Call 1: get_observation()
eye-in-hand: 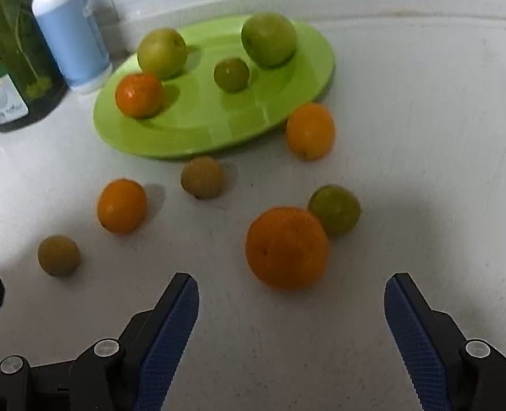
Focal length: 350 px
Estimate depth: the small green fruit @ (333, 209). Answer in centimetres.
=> Around 17.6 cm.
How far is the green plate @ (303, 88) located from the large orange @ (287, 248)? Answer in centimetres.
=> Around 14.8 cm.
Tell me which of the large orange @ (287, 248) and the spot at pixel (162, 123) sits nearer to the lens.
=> The large orange @ (287, 248).
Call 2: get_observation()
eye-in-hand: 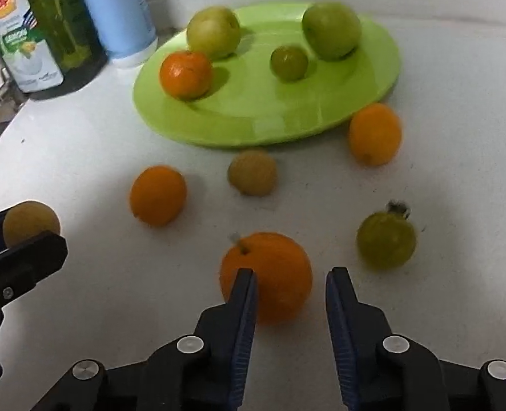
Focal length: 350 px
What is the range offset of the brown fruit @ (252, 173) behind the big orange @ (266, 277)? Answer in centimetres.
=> Around 7.6 cm.
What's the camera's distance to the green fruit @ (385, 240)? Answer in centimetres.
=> Around 14.9 cm.
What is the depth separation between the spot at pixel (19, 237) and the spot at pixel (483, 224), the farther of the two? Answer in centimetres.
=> Around 3.0 cm.
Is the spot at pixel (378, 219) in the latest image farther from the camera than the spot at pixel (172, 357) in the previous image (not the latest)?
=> Yes.
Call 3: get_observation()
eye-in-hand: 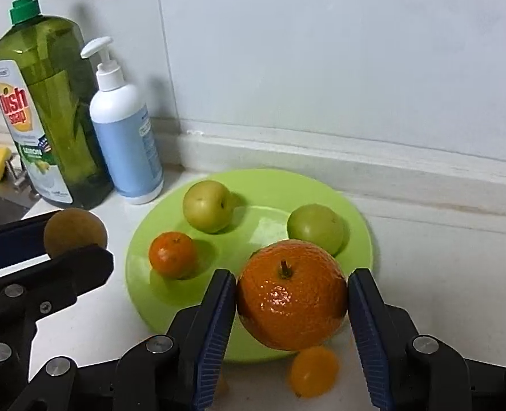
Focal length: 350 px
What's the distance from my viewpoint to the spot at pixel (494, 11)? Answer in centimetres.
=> Around 21.4 cm.
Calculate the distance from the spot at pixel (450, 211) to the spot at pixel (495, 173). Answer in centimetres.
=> Around 6.6 cm.
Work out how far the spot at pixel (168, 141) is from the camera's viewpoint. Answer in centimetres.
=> Around 42.2 cm.
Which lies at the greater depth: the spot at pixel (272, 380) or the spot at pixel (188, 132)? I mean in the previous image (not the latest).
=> The spot at pixel (188, 132).
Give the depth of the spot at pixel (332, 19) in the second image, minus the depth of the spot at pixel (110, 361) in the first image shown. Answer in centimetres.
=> 16.7 cm.
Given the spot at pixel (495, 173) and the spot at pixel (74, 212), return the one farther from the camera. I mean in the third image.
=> The spot at pixel (495, 173).
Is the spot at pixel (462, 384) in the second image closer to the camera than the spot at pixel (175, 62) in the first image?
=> Yes.
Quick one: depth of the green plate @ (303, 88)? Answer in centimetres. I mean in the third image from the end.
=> Around 25.5 cm.
